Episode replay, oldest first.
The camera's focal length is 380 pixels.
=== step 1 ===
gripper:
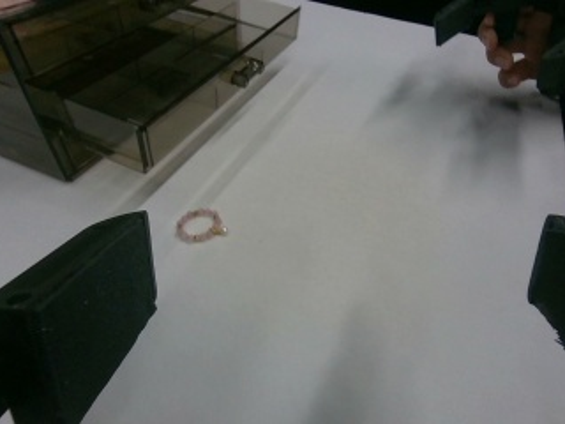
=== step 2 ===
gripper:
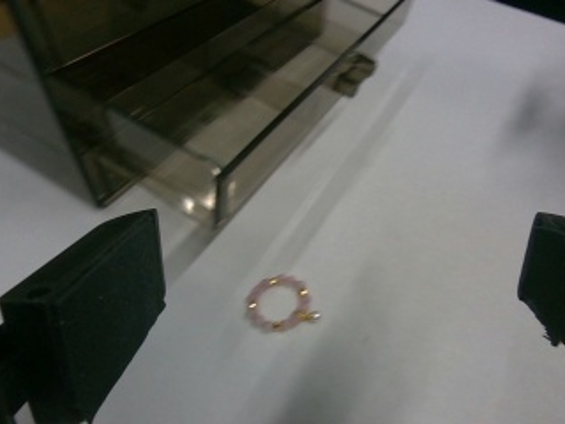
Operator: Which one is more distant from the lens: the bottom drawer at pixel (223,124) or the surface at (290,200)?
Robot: The bottom drawer at pixel (223,124)
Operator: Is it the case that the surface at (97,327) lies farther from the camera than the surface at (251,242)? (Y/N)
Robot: N
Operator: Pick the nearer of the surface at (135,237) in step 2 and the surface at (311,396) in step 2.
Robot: The surface at (135,237) in step 2
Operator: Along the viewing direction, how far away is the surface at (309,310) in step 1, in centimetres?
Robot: About 20.8 centimeters
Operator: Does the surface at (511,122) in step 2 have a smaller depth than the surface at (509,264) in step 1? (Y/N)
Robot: N
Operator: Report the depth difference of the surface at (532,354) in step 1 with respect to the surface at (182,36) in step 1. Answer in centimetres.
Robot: About -12.5 centimeters
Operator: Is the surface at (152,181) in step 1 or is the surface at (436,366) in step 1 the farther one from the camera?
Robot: The surface at (152,181) in step 1
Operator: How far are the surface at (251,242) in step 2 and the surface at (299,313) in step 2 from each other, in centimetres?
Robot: About 4.2 centimeters
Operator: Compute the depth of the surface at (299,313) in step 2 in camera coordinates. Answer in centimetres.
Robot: About 16.7 centimeters
